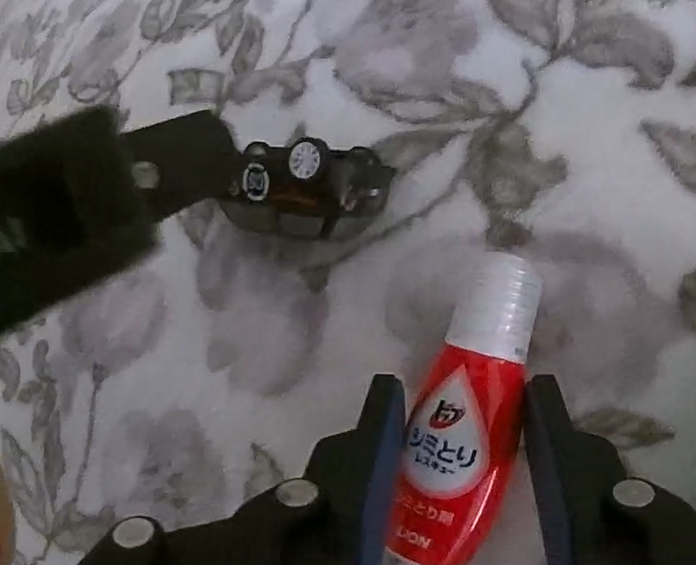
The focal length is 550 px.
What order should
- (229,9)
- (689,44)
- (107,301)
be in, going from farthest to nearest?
(229,9), (107,301), (689,44)

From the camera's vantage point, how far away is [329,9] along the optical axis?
8.16 inches

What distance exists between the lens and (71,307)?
22.0 centimetres

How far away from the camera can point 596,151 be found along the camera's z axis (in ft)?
0.465

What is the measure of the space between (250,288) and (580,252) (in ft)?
0.342

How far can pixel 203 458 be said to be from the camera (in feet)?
0.554

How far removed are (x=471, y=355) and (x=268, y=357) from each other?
2.87 inches

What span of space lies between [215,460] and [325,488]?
0.093 metres

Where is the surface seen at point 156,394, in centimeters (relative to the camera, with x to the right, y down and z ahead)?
(-7.0, 4.0, 18.5)

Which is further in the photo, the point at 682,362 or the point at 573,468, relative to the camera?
the point at 682,362

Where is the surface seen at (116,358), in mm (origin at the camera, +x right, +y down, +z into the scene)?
(-91, 30, 199)

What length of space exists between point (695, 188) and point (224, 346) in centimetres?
15.2

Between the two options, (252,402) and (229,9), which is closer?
(252,402)

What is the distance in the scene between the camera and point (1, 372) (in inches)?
9.23

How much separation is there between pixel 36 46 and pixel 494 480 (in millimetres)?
424

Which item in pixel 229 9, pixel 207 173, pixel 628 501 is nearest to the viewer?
pixel 628 501

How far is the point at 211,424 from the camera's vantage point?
0.562ft

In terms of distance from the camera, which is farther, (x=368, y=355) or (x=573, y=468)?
(x=368, y=355)

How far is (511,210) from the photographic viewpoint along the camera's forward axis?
0.486 ft

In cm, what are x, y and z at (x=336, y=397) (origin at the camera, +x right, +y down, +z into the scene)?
(-0.4, 3.3, 15.5)

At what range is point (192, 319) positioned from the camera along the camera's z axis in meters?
0.187

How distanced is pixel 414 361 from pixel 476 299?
30mm

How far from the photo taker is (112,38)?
286mm
